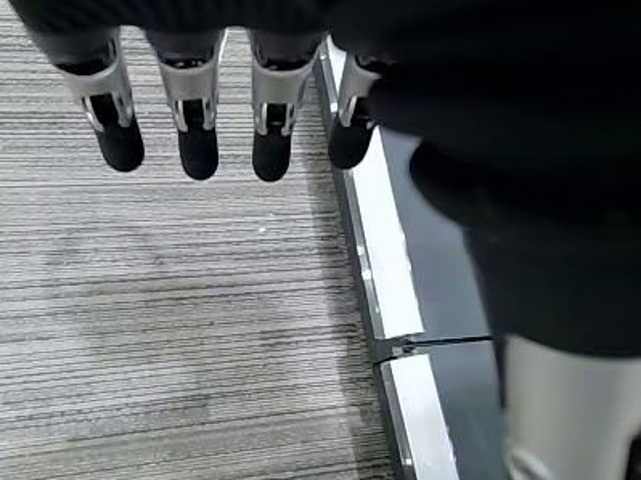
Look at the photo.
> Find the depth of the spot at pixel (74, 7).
8.1 cm
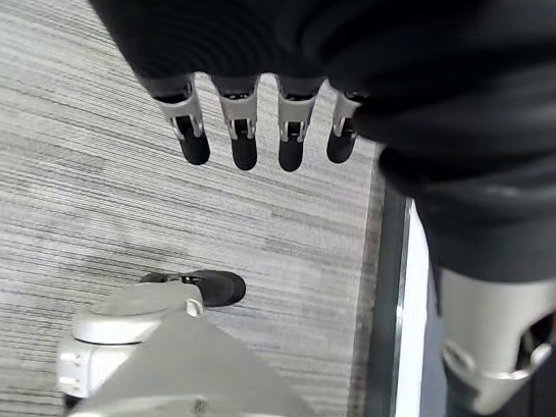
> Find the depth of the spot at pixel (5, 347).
49.6 cm
